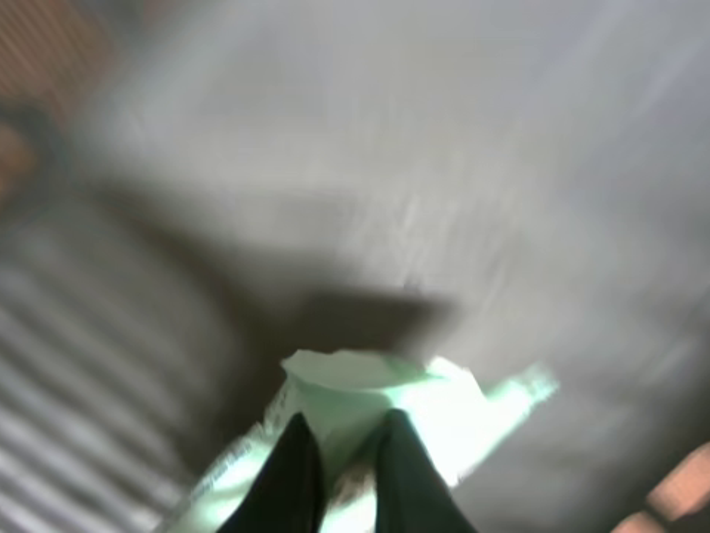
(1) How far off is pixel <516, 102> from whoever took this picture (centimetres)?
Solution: Pixel <516, 102> sits 16.8 cm from the camera.
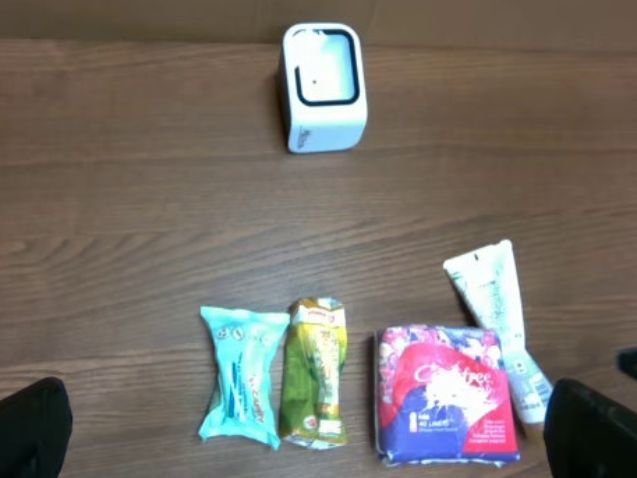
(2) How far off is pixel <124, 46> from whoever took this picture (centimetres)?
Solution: Pixel <124, 46> sits 54.4 cm from the camera.
